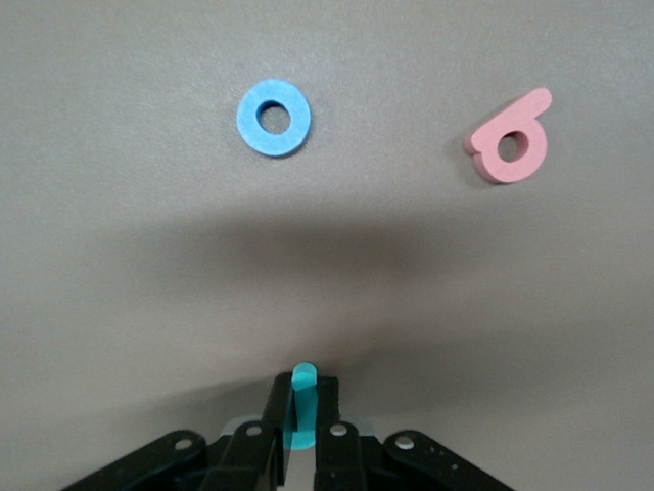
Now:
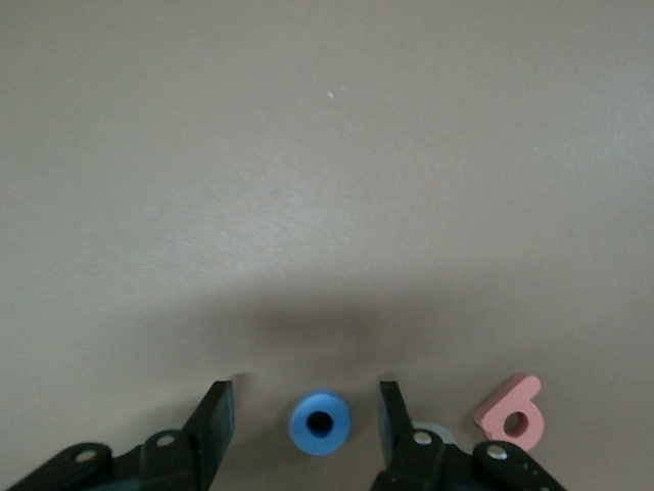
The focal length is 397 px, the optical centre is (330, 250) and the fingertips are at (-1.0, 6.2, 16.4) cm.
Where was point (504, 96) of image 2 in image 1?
out of view
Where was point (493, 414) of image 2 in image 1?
[487, 131]
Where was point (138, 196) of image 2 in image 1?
out of view
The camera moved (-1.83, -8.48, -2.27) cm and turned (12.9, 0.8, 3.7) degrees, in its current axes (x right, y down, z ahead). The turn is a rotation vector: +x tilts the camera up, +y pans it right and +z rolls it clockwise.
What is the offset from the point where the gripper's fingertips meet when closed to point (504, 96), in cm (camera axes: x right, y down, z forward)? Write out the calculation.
In image 1: out of view, so can't triangulate
Depth ≈ 18.5 cm
Right of the camera = (x − centre x) × depth ÷ focal length = (504 − 330) × 18.5 ÷ 397 = 8.1 cm
Down from the camera = (y − centre y) × depth ÷ focal length = (96 − 250) × 18.5 ÷ 397 = -7.2 cm
Offset = (right, down, depth) − fingertips = (8.1, -7.2, 18.5) − (-1.0, 6.2, 16.4) = (9.1, -13.4, 2.1) cm
Between the fingers? no
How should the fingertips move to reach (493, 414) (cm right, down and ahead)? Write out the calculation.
In image 1: (487, 131)
Lens distortion: small
Corrected for the turn = (487, 131) rotated by (-12.9, -0.8, -3.7) degrees = (469, 215)
Shift in y = 215 − 414 = -199 px
Pixels from centre = 215 − 250 = -35 px
Depth = (focal length × move down − pixels from centre × move ahead) ÷ shift = (397 × (-8.48) − (-35) × (-2.27)) ÷ (-199) = (-3366.56 − 79.45) ÷ (-199) = -3446.01 ÷ (-199) = 17.3 cm
Right of the camera = (x − centre x) × depth ÷ focal length = (493 − 330) × 17.3 ÷ 397 = 7.1 cm
Down from the camera = (y − centre y) × depth ÷ focal length = (414 − 250) × 17.3 ÷ 397 = 7.1 cm
Offset = (right, down, depth) − fingertips = (7.1, 7.1, 17.3) − (-1.0, 6.2, 16.4) = (8.1, 0.9, 0.9) cm
Between the fingers? no
